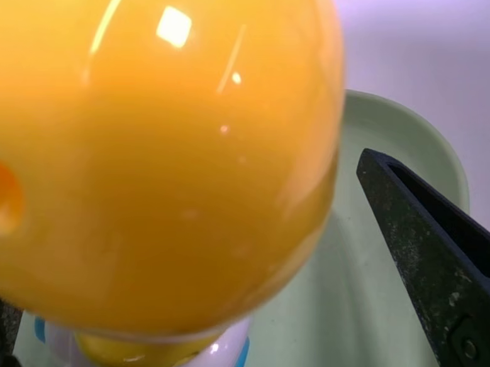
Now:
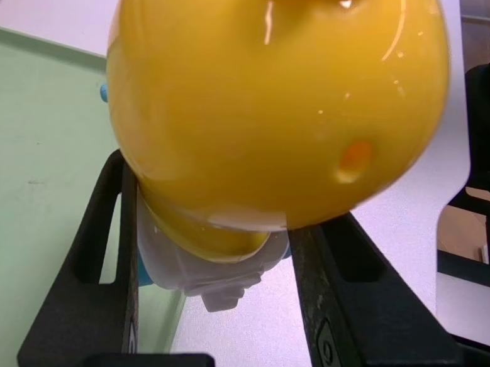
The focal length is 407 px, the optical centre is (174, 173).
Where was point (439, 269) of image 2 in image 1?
out of view
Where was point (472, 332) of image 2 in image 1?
out of view
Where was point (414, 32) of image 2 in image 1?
moved
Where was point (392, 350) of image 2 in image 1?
on the gripper
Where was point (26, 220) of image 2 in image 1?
out of view
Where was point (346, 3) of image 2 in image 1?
moved
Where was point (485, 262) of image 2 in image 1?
out of view
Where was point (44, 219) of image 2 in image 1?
out of view
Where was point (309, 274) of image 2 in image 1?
on the gripper
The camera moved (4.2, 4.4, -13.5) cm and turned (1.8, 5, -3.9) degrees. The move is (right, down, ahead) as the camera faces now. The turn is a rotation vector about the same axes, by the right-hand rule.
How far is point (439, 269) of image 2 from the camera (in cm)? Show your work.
In image 1: out of view, so can't triangulate
Depth ~ 35.3 cm
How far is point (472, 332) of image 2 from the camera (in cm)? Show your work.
In image 1: out of view, so can't triangulate
Depth ~ 32.1 cm
